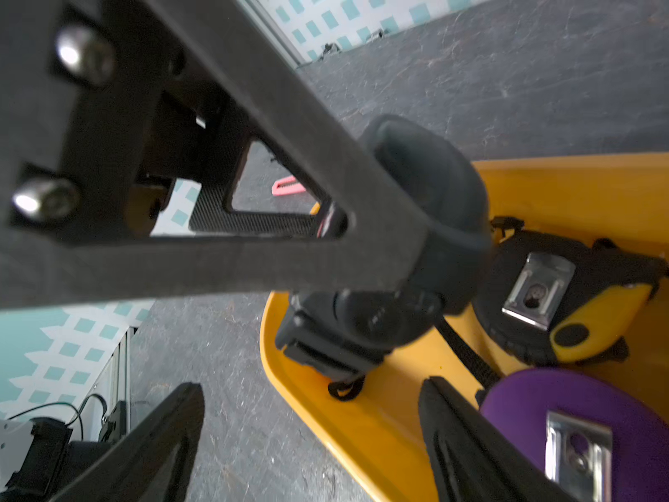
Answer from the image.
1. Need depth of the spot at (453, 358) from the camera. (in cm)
About 19.4 centimeters.
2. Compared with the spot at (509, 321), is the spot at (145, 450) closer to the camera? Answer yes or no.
Yes
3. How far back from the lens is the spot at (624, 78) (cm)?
I'd say 20.5 centimeters.
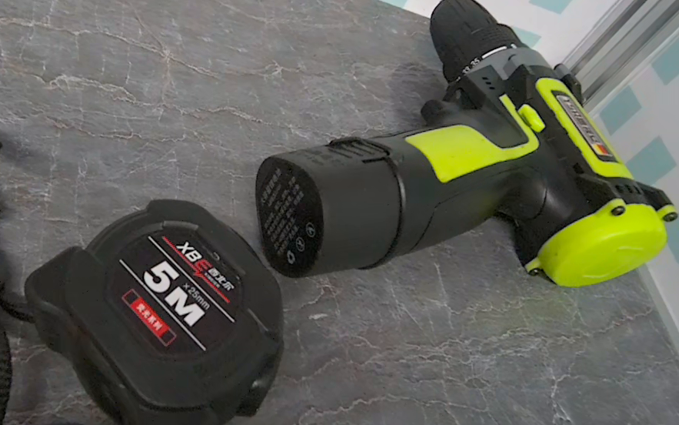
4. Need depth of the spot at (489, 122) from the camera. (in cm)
About 28.2 centimeters.
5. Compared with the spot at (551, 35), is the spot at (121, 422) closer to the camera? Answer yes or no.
Yes
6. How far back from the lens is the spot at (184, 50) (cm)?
I'd say 28.6 centimeters.
